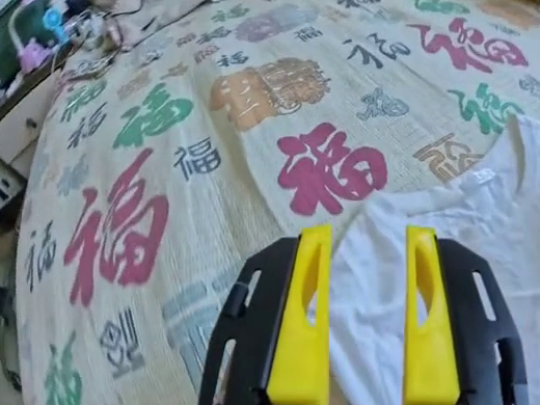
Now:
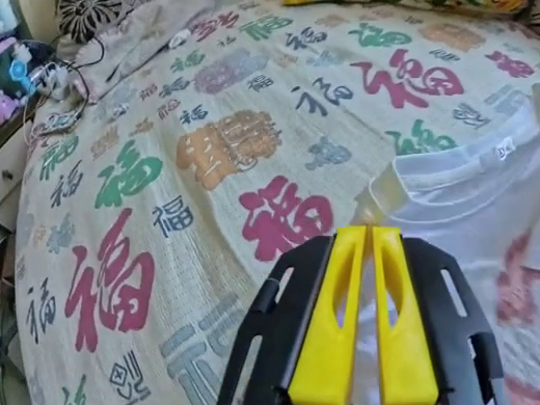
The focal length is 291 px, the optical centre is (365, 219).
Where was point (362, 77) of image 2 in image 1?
[420, 37]
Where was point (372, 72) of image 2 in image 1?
[430, 34]
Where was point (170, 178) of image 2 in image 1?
[200, 119]
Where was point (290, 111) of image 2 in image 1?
[341, 61]
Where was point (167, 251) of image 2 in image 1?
[186, 196]
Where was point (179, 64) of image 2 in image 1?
[221, 16]
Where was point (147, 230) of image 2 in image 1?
[167, 171]
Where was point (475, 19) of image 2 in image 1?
[532, 3]
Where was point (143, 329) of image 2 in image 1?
[146, 284]
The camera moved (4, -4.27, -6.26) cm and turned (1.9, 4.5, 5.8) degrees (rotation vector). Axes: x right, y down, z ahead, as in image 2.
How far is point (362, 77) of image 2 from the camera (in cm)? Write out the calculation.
Same point in image 1: (420, 37)
Lens distortion: too large to triangulate
Depth by eye ≈ 58.2 cm
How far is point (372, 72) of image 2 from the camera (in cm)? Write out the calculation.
Same point in image 1: (430, 34)
Lens distortion: too large to triangulate
Depth by eye ≈ 59.5 cm
